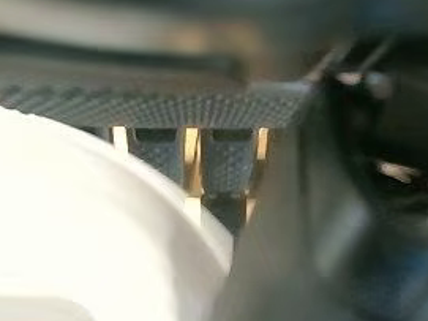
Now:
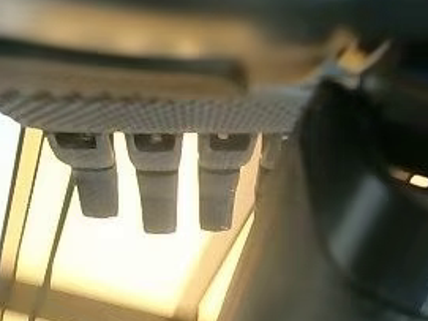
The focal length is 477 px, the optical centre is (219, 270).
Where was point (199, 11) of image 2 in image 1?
on the gripper
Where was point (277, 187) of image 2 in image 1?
on the gripper
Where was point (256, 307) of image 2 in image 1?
on the gripper
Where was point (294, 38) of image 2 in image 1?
on the gripper
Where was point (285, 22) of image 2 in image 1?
on the gripper
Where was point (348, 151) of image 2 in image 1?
on the gripper
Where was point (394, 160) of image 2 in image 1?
on the gripper
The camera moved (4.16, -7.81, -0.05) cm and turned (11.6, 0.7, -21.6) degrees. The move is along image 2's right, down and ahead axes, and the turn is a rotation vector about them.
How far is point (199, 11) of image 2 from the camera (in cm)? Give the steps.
Same point in image 1: it moves with the camera, so can't triangulate
Depth ≈ 4.8 cm
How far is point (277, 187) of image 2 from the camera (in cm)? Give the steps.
Same point in image 1: it moves with the camera, so can't triangulate
Depth ≈ 6.1 cm
